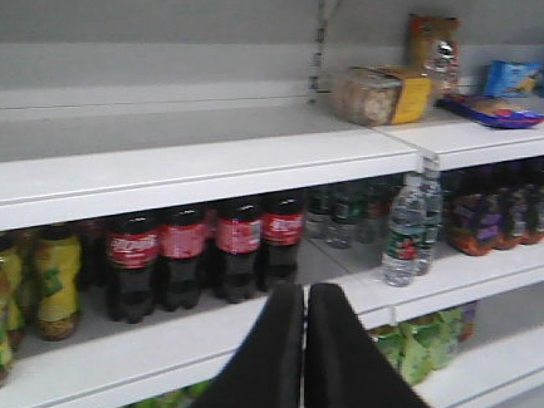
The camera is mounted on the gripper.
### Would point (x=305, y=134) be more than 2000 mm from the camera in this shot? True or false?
false

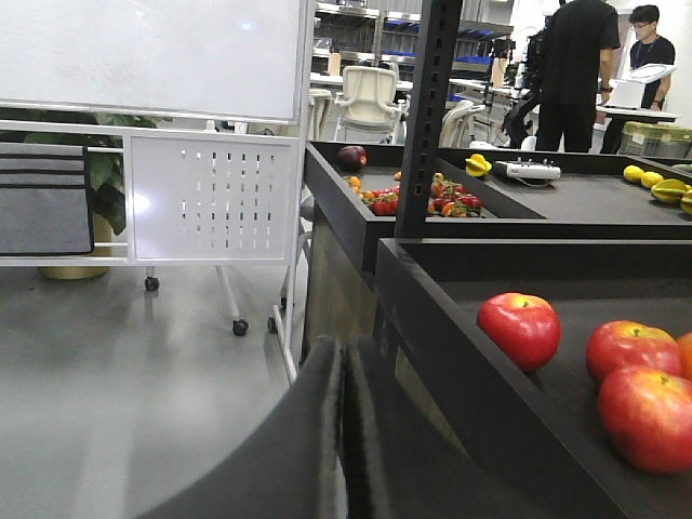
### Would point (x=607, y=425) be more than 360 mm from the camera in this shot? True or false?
true

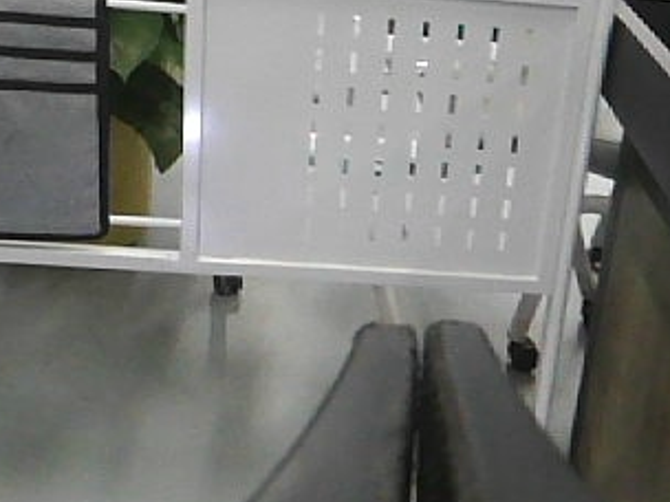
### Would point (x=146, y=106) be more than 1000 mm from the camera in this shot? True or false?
true

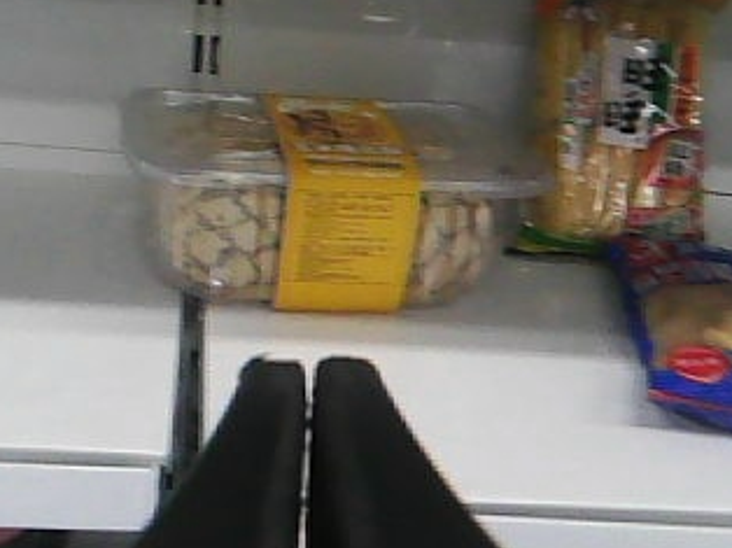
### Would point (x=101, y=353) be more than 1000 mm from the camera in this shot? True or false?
false

